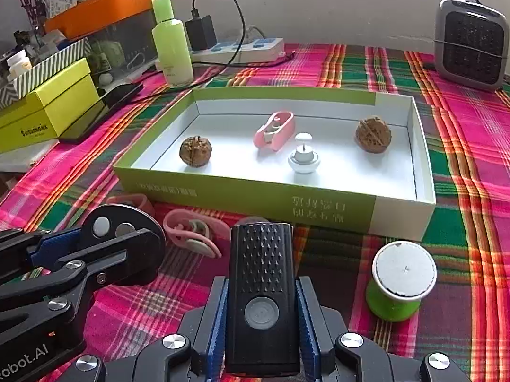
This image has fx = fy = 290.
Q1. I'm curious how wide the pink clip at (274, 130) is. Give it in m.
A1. 0.027 m

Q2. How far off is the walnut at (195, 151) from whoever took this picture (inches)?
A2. 9.5 in

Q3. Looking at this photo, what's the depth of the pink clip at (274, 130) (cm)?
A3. 25.9 cm

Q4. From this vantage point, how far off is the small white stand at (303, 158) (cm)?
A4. 21.9 cm

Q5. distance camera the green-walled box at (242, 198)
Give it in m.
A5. 0.195 m

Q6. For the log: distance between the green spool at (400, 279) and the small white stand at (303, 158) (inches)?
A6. 4.9 in

